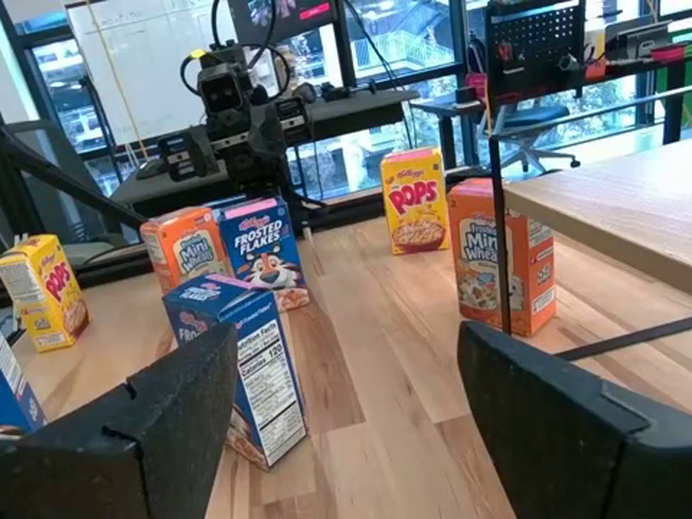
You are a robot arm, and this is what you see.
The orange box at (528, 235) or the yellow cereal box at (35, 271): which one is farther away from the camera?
yellow cereal box
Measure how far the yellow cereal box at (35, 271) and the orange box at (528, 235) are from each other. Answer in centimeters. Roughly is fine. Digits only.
51
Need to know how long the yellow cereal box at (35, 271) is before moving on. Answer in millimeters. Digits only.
131
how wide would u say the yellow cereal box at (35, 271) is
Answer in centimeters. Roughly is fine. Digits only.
8
